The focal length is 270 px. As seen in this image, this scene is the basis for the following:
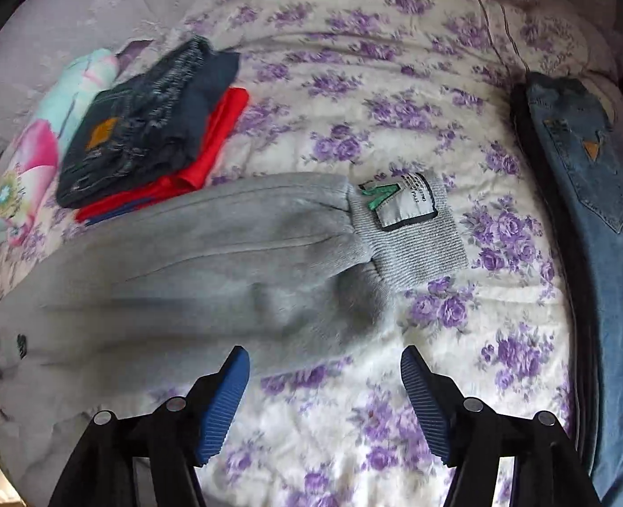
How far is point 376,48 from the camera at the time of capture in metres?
0.21

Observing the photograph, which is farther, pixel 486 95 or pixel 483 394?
pixel 486 95

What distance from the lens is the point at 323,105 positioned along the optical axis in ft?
0.60

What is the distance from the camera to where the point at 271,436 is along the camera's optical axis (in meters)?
0.14

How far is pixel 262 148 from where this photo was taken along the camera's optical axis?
0.17m

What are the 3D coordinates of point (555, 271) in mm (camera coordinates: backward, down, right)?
(-160, 9, 200)

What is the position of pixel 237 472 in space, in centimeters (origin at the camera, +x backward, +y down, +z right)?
(-13.5, 14.3, -5.2)

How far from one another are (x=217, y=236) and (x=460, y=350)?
0.551ft

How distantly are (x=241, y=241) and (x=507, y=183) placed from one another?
21.7 cm

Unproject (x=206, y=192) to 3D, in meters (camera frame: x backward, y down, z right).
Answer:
(-0.164, -0.040, -0.067)

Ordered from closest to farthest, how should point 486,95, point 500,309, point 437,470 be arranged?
1. point 437,470
2. point 500,309
3. point 486,95

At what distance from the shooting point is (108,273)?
0.508 feet

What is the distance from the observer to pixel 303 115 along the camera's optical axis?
0.597 feet

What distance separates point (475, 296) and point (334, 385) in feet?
0.37

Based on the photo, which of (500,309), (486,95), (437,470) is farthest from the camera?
(486,95)

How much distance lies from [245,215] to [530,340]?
0.699 feet

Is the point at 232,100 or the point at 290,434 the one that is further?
the point at 232,100

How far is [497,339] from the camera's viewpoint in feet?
0.49

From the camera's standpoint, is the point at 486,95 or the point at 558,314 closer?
the point at 558,314

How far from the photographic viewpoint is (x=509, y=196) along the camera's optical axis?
18.3 cm

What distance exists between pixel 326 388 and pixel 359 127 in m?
0.18

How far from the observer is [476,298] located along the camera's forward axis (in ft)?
0.53

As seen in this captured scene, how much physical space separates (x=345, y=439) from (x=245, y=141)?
0.693 ft
